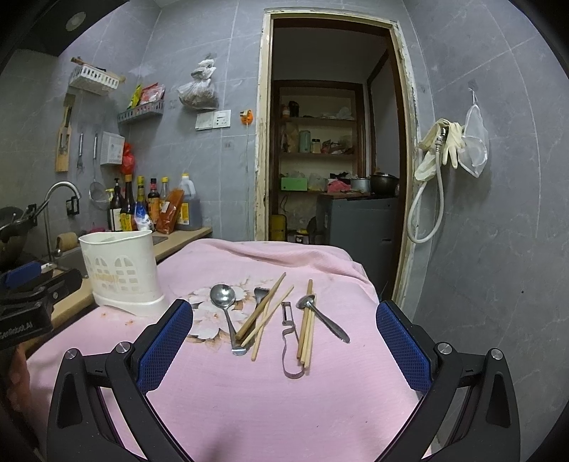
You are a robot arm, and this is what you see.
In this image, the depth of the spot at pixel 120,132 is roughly 83.3 cm.
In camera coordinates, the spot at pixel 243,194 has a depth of 94.7 cm.
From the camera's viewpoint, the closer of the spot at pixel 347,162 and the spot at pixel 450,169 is the spot at pixel 450,169.
